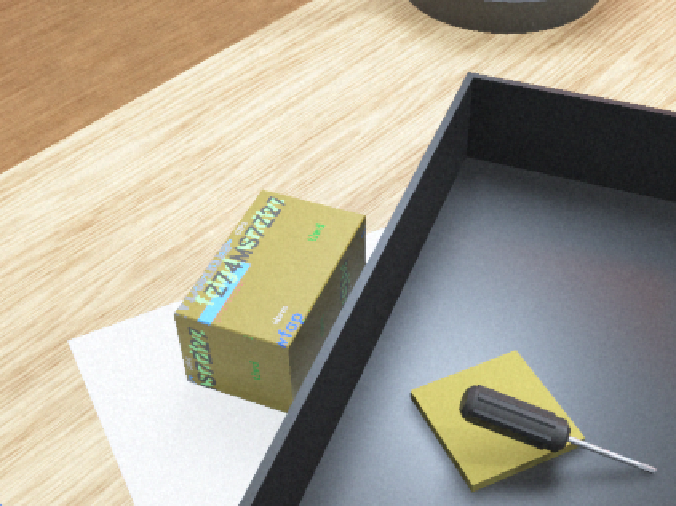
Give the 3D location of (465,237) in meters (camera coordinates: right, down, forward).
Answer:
(0.090, -0.011, 0.697)

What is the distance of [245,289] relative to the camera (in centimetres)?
58.0

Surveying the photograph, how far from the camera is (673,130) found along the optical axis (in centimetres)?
68.1

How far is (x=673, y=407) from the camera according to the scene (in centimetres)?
58.5

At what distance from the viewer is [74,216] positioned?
0.728 meters

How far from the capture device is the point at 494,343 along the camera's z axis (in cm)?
62.4

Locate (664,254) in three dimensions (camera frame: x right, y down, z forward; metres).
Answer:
(0.223, 0.001, 0.680)

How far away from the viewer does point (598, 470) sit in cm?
55.4

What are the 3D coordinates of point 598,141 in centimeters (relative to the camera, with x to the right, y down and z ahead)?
(18.6, -8.0, 70.9)

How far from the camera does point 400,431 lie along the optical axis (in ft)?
1.892

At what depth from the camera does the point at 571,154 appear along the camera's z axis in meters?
0.725

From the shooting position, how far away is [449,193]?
731 millimetres
